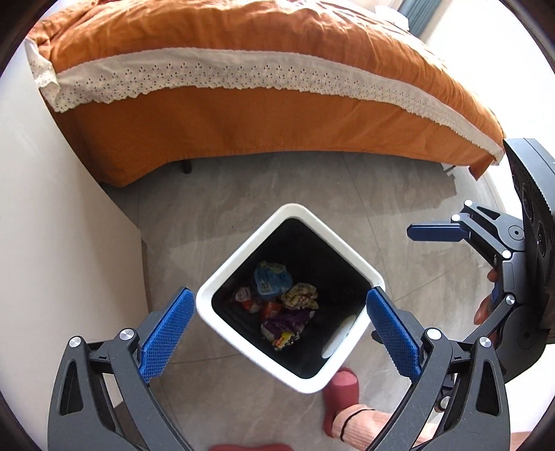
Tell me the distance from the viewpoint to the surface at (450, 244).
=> 30.0 inches
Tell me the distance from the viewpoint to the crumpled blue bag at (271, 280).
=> 17.4 inches
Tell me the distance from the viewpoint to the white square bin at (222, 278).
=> 10.0 inches
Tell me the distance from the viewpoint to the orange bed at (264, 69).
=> 11.4 inches
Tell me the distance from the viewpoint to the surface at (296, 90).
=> 13.7 inches
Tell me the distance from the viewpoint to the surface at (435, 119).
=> 17.5 inches
